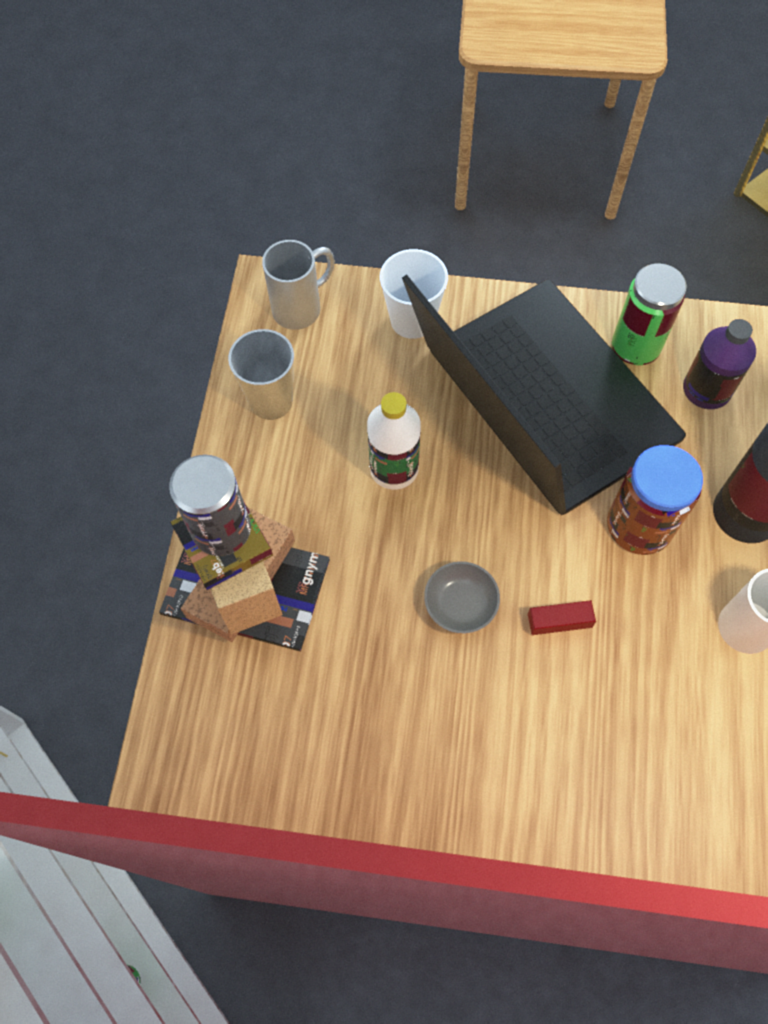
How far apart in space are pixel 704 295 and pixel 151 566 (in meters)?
1.454

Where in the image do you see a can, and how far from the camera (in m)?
[210, 504], 0.963 m

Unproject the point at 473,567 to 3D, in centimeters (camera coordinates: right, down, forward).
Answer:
(11.2, 7.0, 122.1)

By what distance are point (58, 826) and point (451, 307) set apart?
94.3 cm

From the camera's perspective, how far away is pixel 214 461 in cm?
98.2

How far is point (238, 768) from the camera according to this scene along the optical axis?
1.144m

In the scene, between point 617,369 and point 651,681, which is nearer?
point 651,681

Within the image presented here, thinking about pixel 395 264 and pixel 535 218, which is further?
pixel 535 218

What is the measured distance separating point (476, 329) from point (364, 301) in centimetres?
17.0

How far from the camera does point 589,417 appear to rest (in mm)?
1315

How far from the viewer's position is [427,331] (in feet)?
4.203

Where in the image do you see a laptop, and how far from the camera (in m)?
(550, 391), 1.334 m

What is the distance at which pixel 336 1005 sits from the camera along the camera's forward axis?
174.3cm

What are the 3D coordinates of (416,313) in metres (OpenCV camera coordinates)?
(0.042, -0.258, 1.267)

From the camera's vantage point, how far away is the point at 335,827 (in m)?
1.116

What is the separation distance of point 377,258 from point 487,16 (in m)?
0.592

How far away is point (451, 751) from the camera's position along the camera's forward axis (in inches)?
45.23

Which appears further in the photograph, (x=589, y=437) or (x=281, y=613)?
(x=589, y=437)

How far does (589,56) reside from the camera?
81.02 inches
